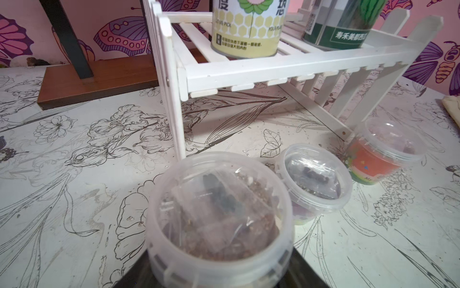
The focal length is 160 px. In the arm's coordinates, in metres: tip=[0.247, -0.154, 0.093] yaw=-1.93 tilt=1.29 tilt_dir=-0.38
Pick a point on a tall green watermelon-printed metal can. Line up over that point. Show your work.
Tall green watermelon-printed metal can: at (246, 21)
Where the gripper would land: (216, 267)
Error right in the picture ≈ 0.015 m
Error up in the picture ≈ 0.130 m
Picture right, in the arm's axes = (cos(yaw), sin(yaw)) = (cos(-1.93), sin(-1.93)) = (-0.352, -0.936)
Picture up, in the arm's axes = (-sin(yaw), cos(yaw)) = (0.936, -0.352)
Move = error right · picture right + error up · picture up = 0.015 · (-0.352, -0.936) + 0.130 · (0.936, -0.352) = (0.116, -0.060) m
Goal = tip + move = (0.247, -0.154) + (0.116, -0.060) = (0.363, -0.214) m
Length of the move = √(0.116² + (-0.060)²) = 0.131 m
Lined up before moving (within 0.02 m)? 0.131 ≥ 0.02, so no
